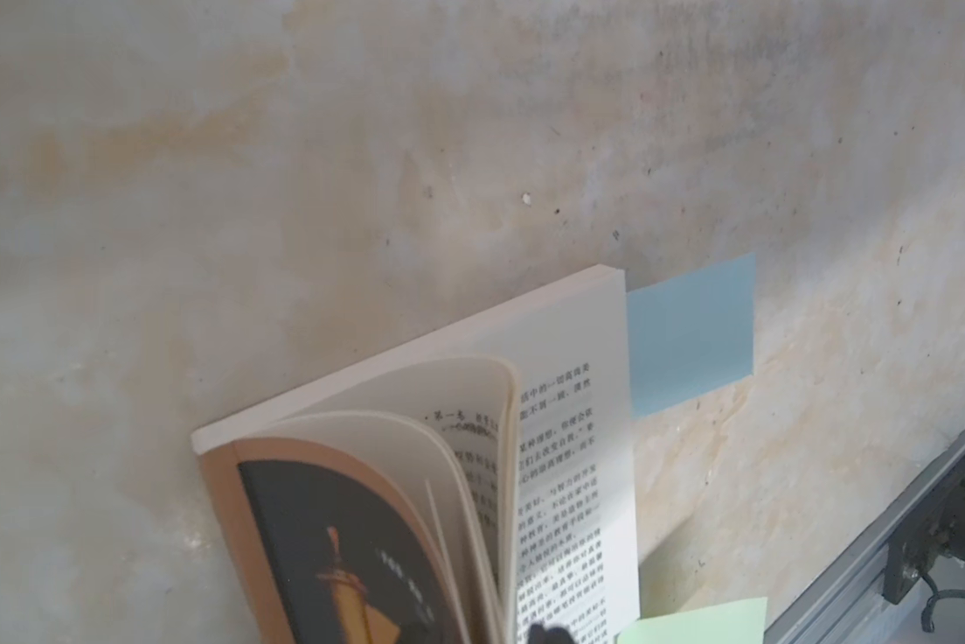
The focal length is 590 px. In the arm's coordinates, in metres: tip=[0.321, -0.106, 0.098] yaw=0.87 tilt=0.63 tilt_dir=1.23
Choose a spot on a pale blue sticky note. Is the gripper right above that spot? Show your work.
Pale blue sticky note: pixel (690, 316)
Spot straight below the gripper: (461, 629)
Offset right in the picture: about 0.173 m
Offset up in the picture: about 0.001 m
Picture right, in the arm's axes = (cos(yaw), sin(yaw)) = (cos(0.87), sin(0.87)) = (0.645, 0.764)
Picture up, in the arm's axes = (-sin(yaw), cos(yaw)) = (-0.764, 0.645)
Move = offset right * picture right + offset up * picture up = 0.173 * (0.645, 0.764) + 0.001 * (-0.764, 0.645) = (0.111, 0.133) m
Target = tip + move = (0.321, -0.106) + (0.111, 0.133) = (0.432, 0.027) m
Length of the move = sqrt(0.111^2 + 0.133^2) = 0.173 m
Lined up (within 0.02 m)? 0.173 >= 0.02, so no
